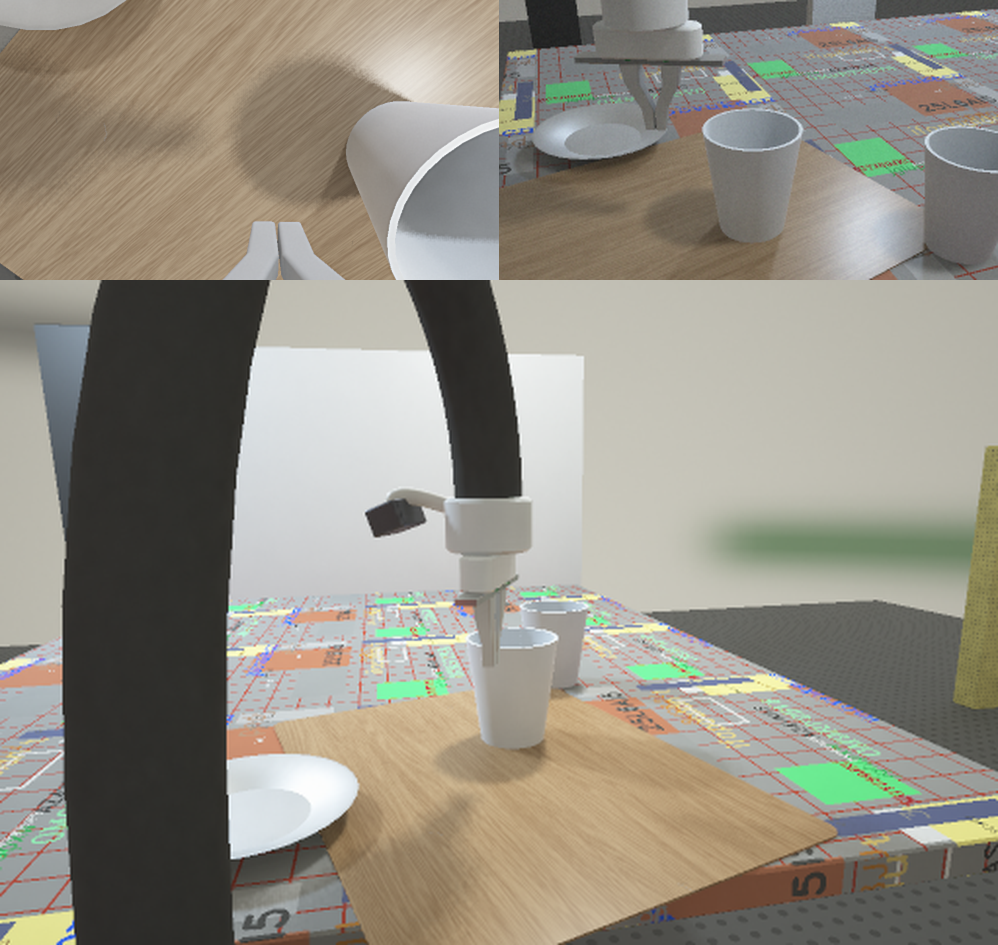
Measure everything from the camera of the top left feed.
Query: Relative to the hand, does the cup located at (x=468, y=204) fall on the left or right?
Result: right
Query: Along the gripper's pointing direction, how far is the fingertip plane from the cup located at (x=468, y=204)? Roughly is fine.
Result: 2in
